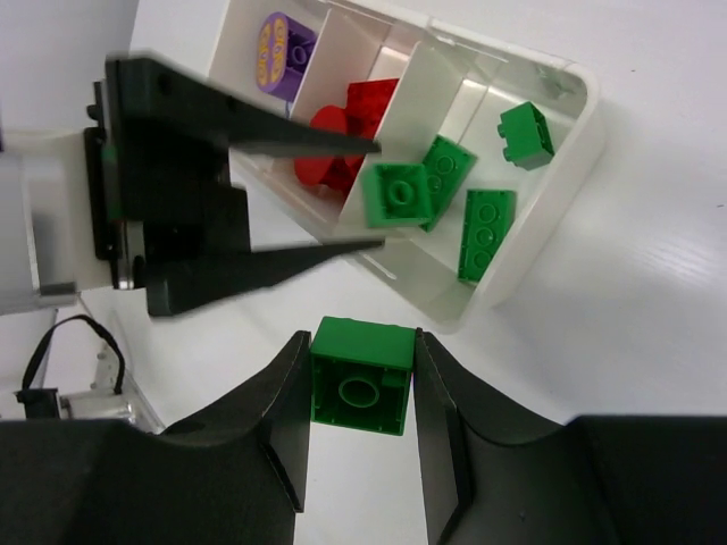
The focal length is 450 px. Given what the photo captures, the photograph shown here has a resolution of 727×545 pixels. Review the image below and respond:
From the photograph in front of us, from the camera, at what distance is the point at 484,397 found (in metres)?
0.089

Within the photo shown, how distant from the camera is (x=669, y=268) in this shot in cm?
25.0

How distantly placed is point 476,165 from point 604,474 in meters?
0.304

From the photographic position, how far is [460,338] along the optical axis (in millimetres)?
331

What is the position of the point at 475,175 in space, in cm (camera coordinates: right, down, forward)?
(7.4, -7.3, 31.8)

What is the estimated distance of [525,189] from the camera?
29.7cm

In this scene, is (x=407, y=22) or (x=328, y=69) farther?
(x=328, y=69)

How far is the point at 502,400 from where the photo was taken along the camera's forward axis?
8.8cm

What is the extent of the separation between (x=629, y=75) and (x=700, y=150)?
6.0 cm

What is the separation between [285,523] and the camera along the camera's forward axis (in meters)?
0.087

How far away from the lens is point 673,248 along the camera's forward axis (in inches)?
9.81

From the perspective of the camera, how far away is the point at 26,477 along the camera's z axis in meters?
0.031

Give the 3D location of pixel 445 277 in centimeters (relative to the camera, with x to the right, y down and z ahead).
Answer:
(5.2, 0.0, 31.3)

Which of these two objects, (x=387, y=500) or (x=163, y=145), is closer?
(x=163, y=145)

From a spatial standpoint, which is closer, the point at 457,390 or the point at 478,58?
the point at 457,390

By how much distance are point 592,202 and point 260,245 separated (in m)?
0.323

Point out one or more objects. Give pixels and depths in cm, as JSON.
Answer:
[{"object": "green lego", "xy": [360, 383], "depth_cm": 14.6}]

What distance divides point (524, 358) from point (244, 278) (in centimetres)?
19.8
